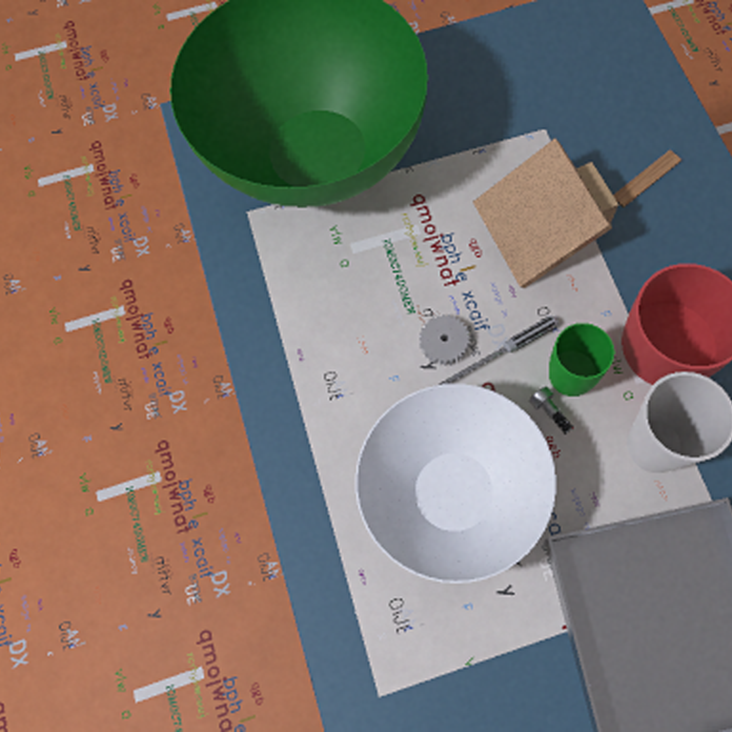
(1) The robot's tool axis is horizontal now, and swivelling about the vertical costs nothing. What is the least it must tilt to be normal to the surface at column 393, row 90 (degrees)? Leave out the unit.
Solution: 38
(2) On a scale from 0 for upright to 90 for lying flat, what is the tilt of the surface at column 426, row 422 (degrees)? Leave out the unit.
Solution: 39
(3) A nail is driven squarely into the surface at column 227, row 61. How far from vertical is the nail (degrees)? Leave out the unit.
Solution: 63
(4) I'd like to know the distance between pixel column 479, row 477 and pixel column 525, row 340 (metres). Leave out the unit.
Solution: 0.143
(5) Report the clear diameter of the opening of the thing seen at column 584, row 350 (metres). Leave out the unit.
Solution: 0.051
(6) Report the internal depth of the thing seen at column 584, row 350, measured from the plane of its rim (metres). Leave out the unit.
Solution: 0.061
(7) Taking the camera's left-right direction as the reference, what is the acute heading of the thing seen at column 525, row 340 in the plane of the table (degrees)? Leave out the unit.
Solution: 29
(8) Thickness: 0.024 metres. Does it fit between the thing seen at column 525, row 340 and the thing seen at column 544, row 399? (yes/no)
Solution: Yes.
